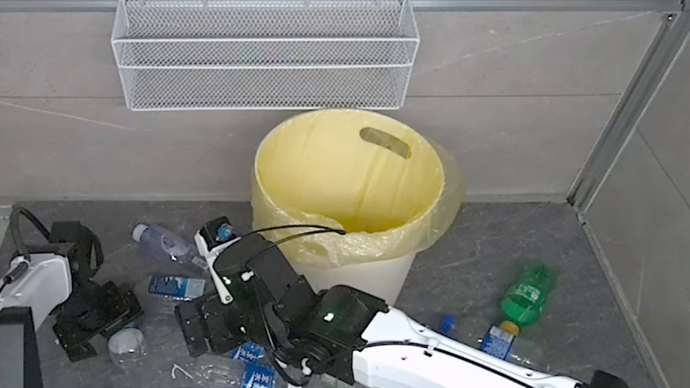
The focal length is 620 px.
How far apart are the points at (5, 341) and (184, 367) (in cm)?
46.5
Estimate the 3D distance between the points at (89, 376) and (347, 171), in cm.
52.6
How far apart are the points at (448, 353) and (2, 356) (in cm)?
38.7
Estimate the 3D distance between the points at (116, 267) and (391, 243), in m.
0.547
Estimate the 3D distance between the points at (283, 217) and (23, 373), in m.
0.379
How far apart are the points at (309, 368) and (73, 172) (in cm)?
79.9
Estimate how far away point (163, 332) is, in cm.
104.5
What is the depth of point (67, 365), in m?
1.006
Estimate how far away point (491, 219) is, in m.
1.220
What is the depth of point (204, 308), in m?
0.698
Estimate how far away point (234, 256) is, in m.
0.613
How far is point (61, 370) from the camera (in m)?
0.996
